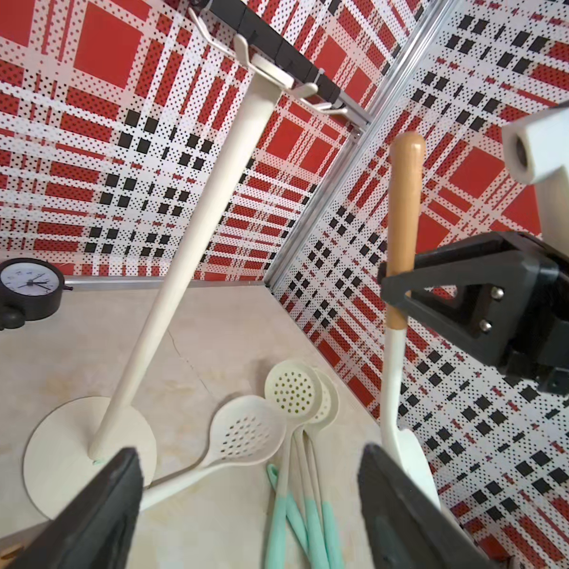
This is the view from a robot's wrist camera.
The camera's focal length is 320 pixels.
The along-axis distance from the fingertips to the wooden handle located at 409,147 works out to 0.142 m.
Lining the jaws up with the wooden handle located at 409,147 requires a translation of 0.097 m to the right and 0.069 m up.
